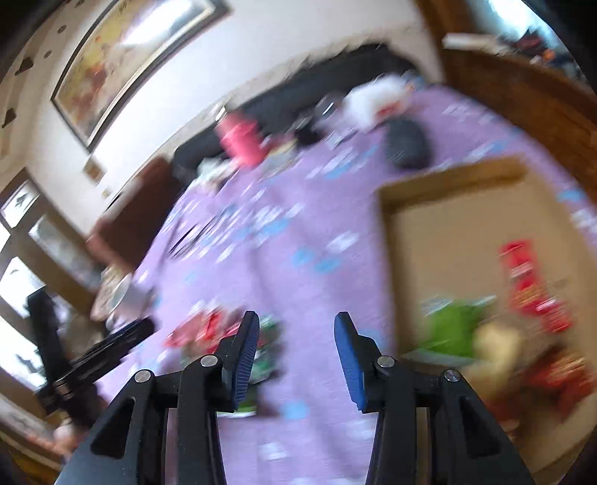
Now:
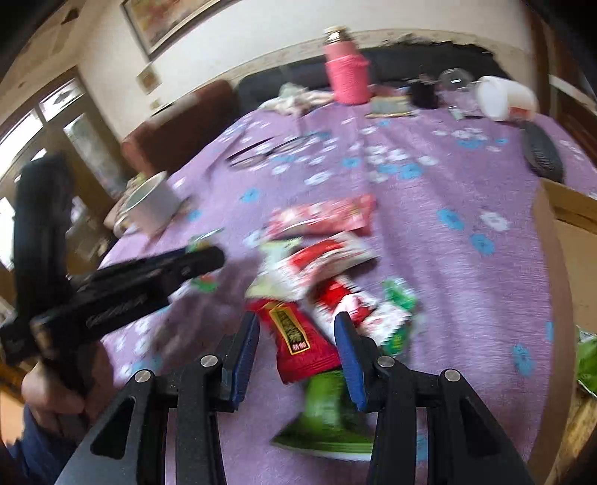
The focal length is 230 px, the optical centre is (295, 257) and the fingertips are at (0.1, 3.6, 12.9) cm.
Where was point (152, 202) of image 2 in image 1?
[128, 300]
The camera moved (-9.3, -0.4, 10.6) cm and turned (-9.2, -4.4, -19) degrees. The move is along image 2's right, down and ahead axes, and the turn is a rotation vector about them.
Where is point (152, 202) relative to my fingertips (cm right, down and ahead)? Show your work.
Same point in image 1: (128, 300)
Lens distortion: too large to triangulate
Depth ≈ 26.4 cm
Right of the camera ≈ -19.5 cm
Down from the camera ≈ -7.5 cm
From the fingertips = (right, down, depth) − fingertips = (-19.5, -7.5, 26.4) − (0.1, 3.6, 12.9) = (-19.6, -11.1, 13.5) cm
If I closed now, would that point be between the fingertips? no
